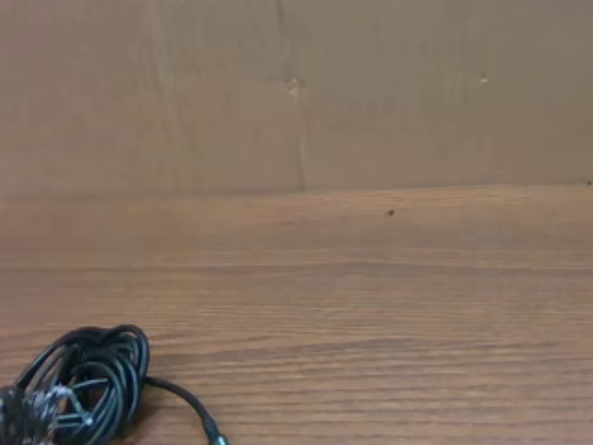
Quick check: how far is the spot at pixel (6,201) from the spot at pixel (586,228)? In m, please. 0.66 m
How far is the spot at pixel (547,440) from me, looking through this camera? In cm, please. 31 cm
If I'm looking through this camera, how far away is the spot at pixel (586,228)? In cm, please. 50 cm
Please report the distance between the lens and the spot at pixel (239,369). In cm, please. 41 cm
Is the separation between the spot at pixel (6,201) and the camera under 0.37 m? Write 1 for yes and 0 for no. 0
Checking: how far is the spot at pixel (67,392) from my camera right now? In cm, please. 37 cm
